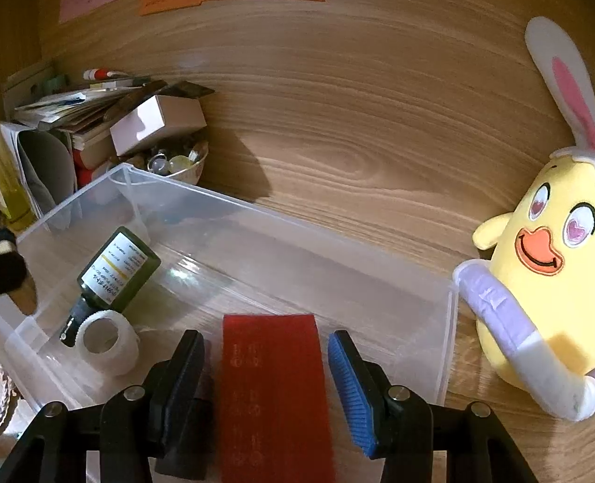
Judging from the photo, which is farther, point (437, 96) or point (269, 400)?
point (437, 96)

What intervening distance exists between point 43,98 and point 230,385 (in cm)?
37.0

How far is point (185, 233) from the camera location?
212 mm

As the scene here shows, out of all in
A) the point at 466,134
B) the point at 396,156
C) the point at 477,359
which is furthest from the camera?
the point at 396,156

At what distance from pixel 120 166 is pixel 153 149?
0.196 ft

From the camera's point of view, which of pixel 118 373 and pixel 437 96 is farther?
pixel 437 96

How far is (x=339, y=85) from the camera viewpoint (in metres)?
0.224

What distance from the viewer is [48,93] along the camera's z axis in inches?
10.26

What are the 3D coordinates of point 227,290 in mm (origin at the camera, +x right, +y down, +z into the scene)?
(-53, 37, 212)

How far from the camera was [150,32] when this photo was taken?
0.746ft

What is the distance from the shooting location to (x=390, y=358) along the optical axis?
18.1 centimetres

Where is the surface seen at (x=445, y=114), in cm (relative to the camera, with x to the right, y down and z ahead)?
(12.7, -10.8, 20.5)

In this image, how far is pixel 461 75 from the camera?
0.179 meters

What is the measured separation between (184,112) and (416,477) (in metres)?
0.302

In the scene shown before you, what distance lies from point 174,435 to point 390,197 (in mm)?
261

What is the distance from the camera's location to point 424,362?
0.128 m

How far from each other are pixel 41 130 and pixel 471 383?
1.380 feet

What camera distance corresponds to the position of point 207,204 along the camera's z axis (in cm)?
18.1

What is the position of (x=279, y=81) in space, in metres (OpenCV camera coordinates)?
(-0.013, -0.148, 0.237)

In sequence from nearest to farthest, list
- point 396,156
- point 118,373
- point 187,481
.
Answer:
1. point 187,481
2. point 118,373
3. point 396,156

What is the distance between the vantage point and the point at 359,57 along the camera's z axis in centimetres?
20.2

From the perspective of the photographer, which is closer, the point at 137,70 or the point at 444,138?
the point at 444,138

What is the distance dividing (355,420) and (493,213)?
9.87 inches
